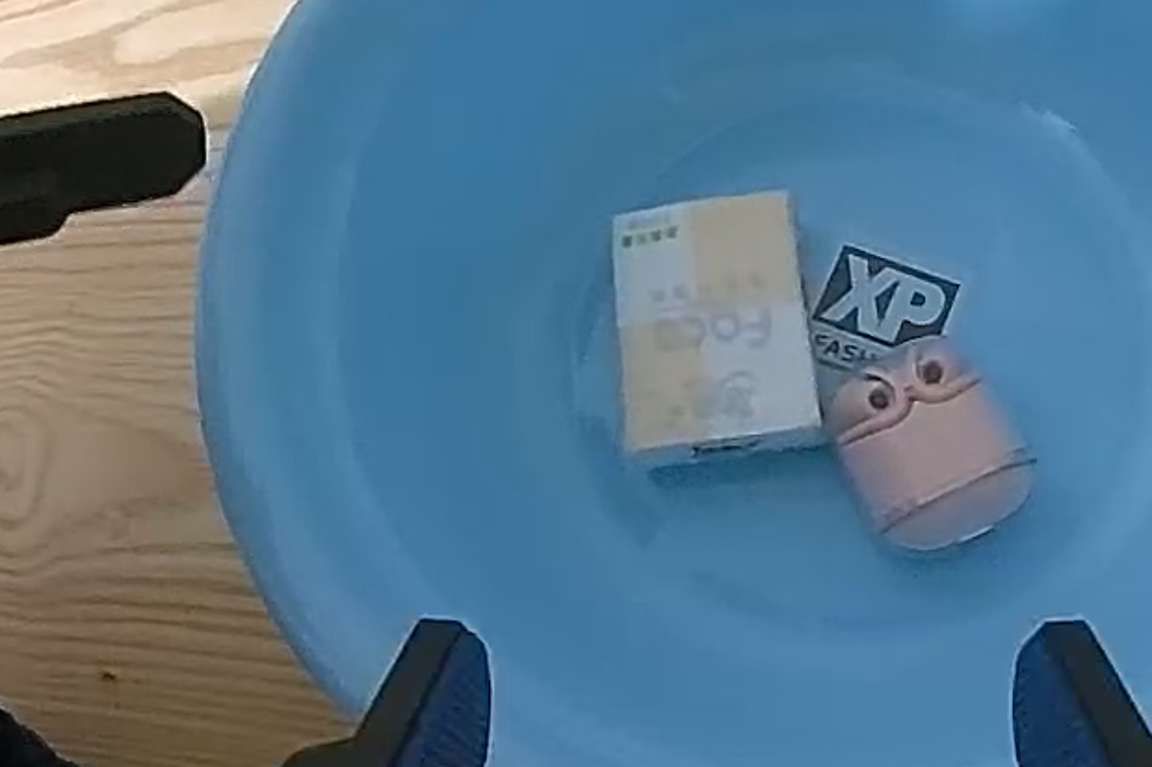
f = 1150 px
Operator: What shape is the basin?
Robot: The basin is round.
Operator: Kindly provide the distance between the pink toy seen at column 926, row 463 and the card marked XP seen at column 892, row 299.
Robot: 51 mm.
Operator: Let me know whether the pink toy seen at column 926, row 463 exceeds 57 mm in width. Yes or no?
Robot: No.
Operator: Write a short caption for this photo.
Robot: Small items in a blue basin
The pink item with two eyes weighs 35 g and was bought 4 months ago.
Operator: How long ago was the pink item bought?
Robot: The pink item was bought 4 months ago.
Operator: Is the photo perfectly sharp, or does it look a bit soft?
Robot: It looks a bit soft, and the fine print is hard to read.
